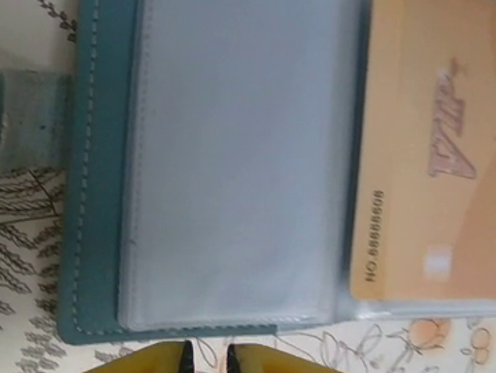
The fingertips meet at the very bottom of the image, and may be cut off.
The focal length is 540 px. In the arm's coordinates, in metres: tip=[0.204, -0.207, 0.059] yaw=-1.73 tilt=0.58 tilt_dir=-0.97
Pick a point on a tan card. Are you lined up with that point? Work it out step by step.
Tan card: at (451, 163)
Going straight down, the gripper lands at: (145, 307)
Gap right in the picture ~ 0.086 m
Gap up in the picture ~ 0.031 m
Picture right, in the arm's axes = (cos(yaw), sin(yaw)) = (cos(-1.73), sin(-1.73)) = (-0.159, -0.987)
Picture up, in the arm's axes = (-sin(yaw), cos(yaw)) = (0.987, -0.159)
Move = gap right * picture right + gap up * picture up = 0.086 * (-0.159, -0.987) + 0.031 * (0.987, -0.159) = (0.017, -0.090) m
Target = tip + move = (0.204, -0.207) + (0.017, -0.090) = (0.221, -0.297) m
Length of the move = sqrt(0.017**2 + (-0.090)**2) = 0.092 m
Lined up (within 0.02 m)? 0.092 >= 0.02, so no
